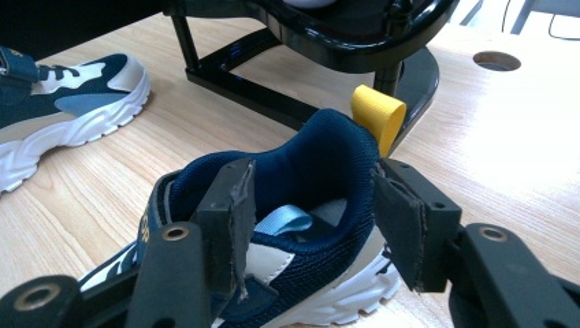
Input: Checking: how far is the spot at (465, 114) from my camera right now?
(A) 0.158 metres
(B) 0.285 metres
(C) 0.088 metres
(D) 0.515 metres
Output: (B)
Input: What's the z-distance of the spot at (506, 62) from the camera?
(A) 0.035 metres
(B) 0.162 metres
(C) 0.347 metres
(D) 0.076 metres
Output: (C)
Input: Does the spot at (512, 115) lie beyond 0.15 metres of the camera?
(A) Yes
(B) No
Output: (A)
Input: The spot at (193, 25) is less than 1 metre from camera, true?
(A) Yes
(B) No
Output: (A)
Input: The spot at (450, 115) or the spot at (342, 284): which one is nearer the camera?
(A) the spot at (342, 284)
(B) the spot at (450, 115)
Output: (A)
Input: Please report the distance between the lens and the spot at (374, 69).
(A) 0.188 metres
(B) 0.056 metres
(C) 0.103 metres
(D) 0.346 metres
Output: (A)
